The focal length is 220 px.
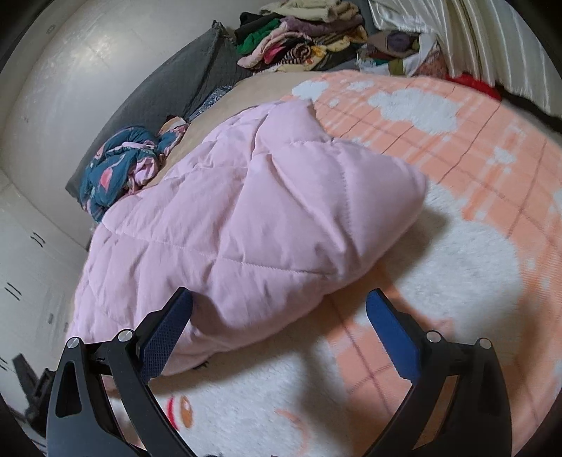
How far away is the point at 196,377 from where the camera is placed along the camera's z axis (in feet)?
0.494

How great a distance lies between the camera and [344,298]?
136 millimetres

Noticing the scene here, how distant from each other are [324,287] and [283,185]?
0.059 metres

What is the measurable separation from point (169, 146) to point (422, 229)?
124.8cm

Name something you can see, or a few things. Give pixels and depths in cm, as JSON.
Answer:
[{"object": "crumpled teal-and-pink patterned cloth", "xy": [119, 172], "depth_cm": 86.4}, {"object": "dark grey pillow", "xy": [175, 91], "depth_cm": 136.6}, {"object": "blanket", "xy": [456, 266], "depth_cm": 10.3}]

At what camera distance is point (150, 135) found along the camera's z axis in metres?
1.117

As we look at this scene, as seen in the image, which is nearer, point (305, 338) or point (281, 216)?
point (281, 216)

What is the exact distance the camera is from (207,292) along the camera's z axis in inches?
4.31

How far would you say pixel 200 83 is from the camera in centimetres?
138.0

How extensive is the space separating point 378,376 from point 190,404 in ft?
0.527

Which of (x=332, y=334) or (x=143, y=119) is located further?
(x=143, y=119)

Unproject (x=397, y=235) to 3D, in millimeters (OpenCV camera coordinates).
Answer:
(65, 3, 107)

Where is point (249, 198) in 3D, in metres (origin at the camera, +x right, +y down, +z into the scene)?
(-0.017, -0.018, 0.120)

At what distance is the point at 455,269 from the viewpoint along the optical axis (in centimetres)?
10.3

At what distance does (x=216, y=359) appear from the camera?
0.155 meters

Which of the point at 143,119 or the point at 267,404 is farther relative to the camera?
the point at 143,119

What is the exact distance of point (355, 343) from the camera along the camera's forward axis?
0.372ft
